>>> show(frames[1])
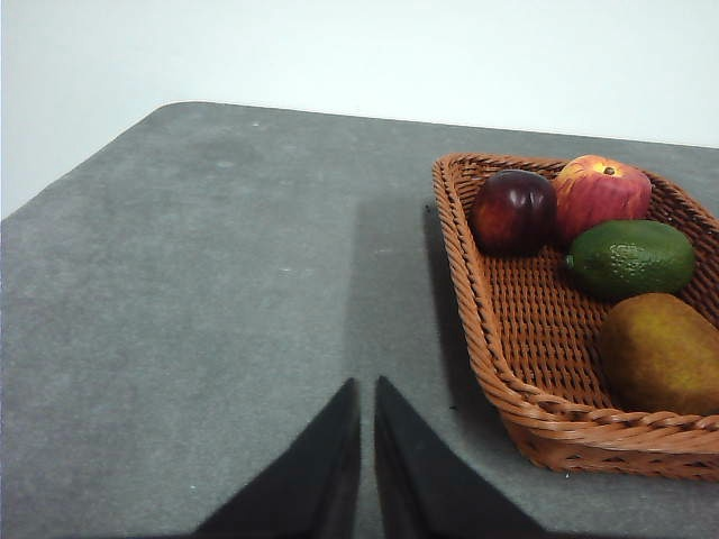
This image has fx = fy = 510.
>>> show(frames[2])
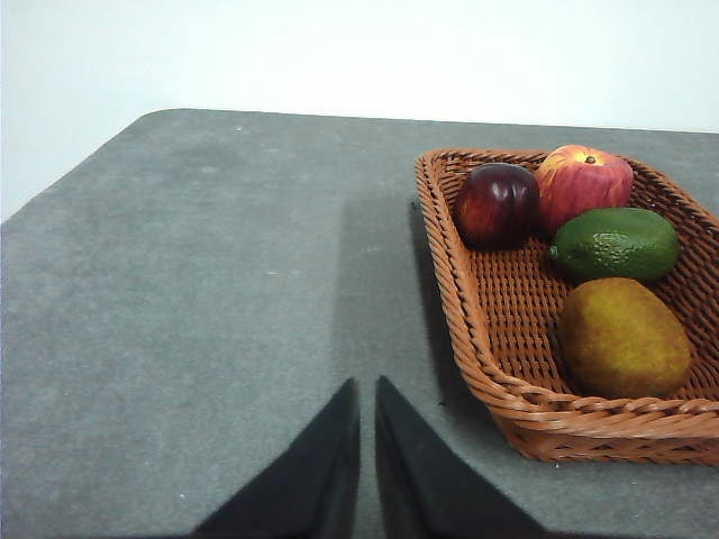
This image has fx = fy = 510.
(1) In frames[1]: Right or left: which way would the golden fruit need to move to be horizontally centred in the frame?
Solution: Left.
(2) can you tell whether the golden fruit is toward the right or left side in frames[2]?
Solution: Right.
